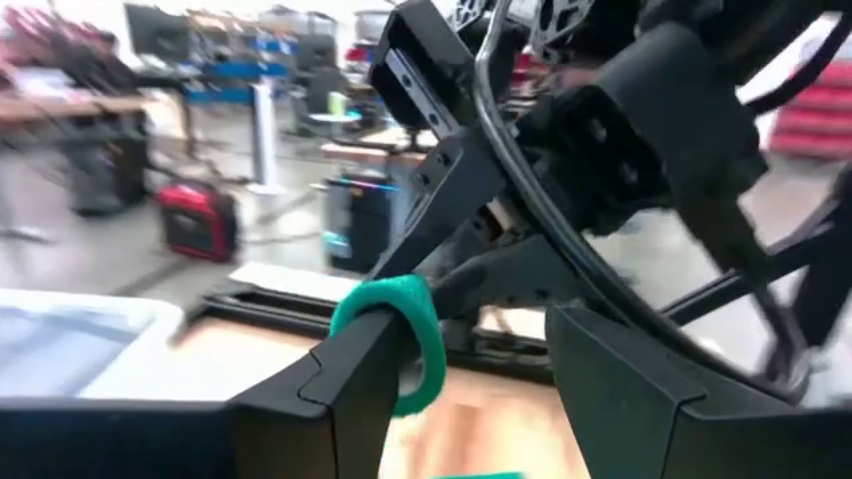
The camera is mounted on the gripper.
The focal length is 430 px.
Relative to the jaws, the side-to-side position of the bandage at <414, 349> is 1.3 cm left.
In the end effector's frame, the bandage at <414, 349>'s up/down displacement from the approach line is 0.2 cm down.
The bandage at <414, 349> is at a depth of 10.0 cm.
